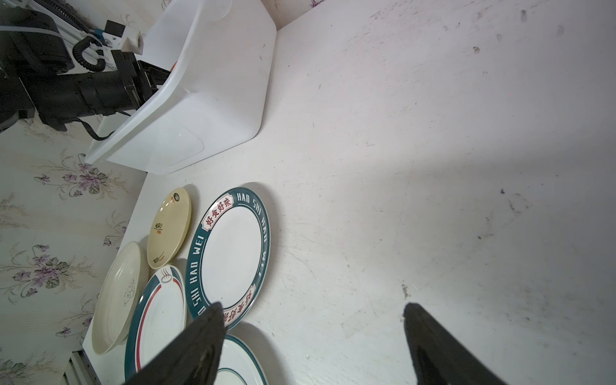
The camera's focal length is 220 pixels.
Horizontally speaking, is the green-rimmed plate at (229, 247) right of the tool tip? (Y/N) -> N
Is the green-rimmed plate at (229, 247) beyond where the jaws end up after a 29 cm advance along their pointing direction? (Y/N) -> N
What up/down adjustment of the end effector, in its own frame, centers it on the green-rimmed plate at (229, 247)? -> down 12.4 cm
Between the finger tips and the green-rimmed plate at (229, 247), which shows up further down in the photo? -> the finger tips
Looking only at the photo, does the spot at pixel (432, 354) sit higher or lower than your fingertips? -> lower
